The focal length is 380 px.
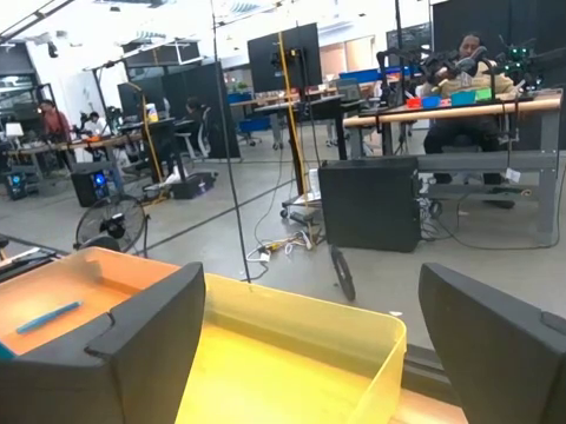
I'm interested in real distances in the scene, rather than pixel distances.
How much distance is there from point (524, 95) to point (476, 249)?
0.950m

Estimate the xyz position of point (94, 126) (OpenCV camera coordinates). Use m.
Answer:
(-2.681, -1.217, 5.395)

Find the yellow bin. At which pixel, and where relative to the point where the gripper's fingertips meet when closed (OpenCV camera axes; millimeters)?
(294, 352), offset (2, 122, 273)

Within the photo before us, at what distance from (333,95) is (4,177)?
5.324 m

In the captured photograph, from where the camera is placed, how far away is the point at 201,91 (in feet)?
17.442

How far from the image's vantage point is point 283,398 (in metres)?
0.329

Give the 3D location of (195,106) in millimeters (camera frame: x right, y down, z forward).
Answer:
(-1200, -1438, 5204)

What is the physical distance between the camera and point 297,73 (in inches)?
112.13

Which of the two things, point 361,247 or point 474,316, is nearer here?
point 474,316

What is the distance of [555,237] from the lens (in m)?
2.428

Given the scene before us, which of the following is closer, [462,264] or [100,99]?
[462,264]

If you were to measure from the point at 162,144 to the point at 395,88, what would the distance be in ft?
10.411

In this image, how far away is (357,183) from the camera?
2444mm

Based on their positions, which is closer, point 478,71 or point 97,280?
point 97,280

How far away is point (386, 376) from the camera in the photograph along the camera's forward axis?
0.254 meters

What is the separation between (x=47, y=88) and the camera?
221.26 inches

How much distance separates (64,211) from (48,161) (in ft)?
5.284

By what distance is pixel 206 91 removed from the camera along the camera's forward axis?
5.327 meters
